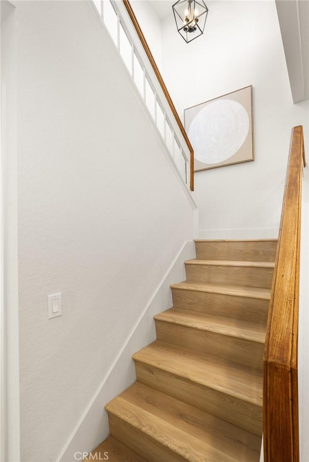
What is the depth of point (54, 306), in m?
1.23
